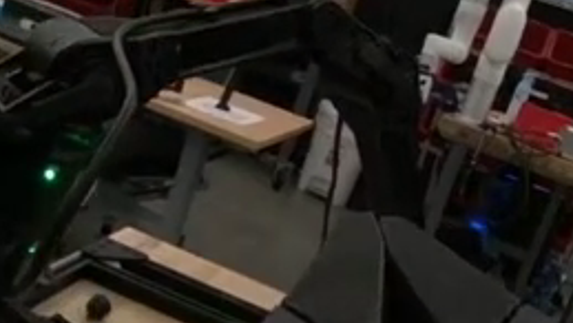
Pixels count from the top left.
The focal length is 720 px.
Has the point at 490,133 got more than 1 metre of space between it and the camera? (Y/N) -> Y
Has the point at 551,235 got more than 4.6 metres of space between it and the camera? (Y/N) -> N
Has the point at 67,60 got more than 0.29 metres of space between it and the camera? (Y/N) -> Y
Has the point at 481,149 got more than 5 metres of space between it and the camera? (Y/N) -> N
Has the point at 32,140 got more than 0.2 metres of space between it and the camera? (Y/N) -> Y
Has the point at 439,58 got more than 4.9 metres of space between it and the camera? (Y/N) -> N
